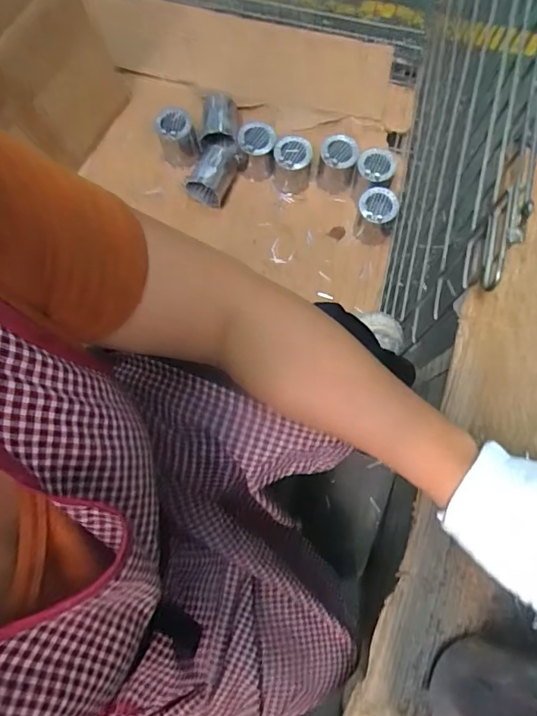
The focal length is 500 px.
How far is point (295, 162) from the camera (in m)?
1.154
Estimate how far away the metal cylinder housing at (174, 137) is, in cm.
123.2
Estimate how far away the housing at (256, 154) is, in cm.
121.3
